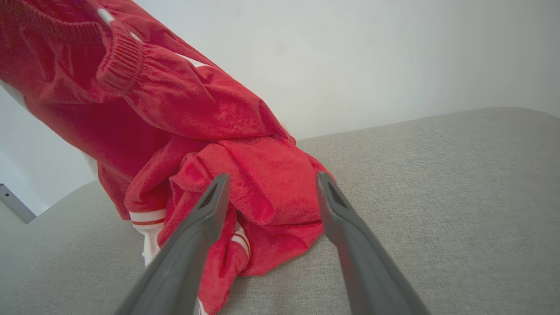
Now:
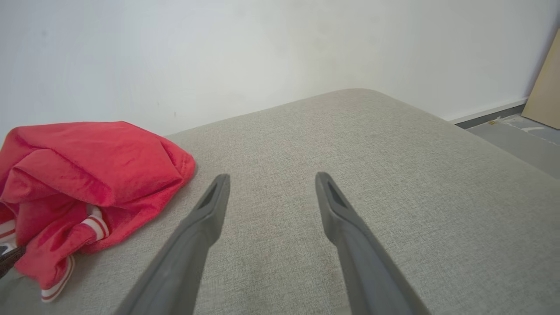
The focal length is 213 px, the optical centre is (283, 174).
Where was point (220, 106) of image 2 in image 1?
[330, 117]
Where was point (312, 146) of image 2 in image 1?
[489, 187]
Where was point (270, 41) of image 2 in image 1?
[400, 48]
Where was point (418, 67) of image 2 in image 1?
out of view
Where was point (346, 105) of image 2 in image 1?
[516, 131]
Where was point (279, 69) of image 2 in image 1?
[405, 80]
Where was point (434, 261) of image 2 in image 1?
out of view
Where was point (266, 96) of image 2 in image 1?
[382, 109]
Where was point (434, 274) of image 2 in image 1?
out of view
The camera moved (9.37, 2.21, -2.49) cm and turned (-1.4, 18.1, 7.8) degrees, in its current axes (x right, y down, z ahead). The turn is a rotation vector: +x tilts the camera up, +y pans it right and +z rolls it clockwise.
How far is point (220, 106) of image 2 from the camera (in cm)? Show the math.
Match in image 1: (330, 117)
Lens distortion: small
Corrected for the turn = (330, 117) rotated by (1.4, -18.1, -7.8) degrees = (254, 111)
Shift in x = 254 - 220 = 34 px
Pixels from centre = 254 - 283 = -29 px
Depth = (focal length * move right - pixels from centre * move ahead) / shift = (213 * 9.37 - (-29) * (-2.49)) / 34 = (1995.81 - 72.21) / 34 = 1923.6 / 34 = 56.6 cm
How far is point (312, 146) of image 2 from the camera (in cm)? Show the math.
Match in image 1: (489, 187)
Lens distortion: too large to triangulate
Estimated depth: about 28.8 cm
